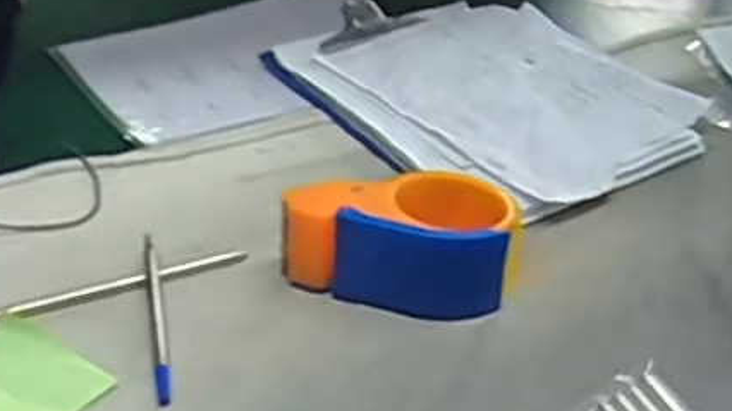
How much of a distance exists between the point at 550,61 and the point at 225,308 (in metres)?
0.424

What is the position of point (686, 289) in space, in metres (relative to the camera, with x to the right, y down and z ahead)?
(0.200, 0.052, 0.617)

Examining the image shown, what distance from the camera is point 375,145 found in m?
0.763

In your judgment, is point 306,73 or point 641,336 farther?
point 306,73

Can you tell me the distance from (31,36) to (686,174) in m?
0.982

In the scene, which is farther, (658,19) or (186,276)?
(658,19)

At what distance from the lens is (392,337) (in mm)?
587

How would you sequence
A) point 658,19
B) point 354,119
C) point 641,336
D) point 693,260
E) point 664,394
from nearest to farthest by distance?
point 664,394 → point 641,336 → point 693,260 → point 354,119 → point 658,19

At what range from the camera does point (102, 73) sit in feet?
2.796

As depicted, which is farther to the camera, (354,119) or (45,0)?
(45,0)

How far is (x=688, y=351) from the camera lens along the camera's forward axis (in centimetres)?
56.7

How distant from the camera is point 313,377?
1.823 ft

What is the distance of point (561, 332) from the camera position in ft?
1.925

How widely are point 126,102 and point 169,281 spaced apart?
257 mm

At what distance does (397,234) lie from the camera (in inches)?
22.81

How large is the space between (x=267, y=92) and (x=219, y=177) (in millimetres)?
134

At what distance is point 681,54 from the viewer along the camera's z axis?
0.932m

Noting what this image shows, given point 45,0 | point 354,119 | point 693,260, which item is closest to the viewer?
point 693,260

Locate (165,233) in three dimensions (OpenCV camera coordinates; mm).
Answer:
(-129, 18, 648)

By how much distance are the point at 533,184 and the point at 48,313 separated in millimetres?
331

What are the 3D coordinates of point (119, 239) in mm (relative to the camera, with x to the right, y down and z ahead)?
(-157, 22, 644)

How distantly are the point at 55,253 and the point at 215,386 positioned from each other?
0.528ft

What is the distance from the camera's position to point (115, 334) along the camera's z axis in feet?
1.880
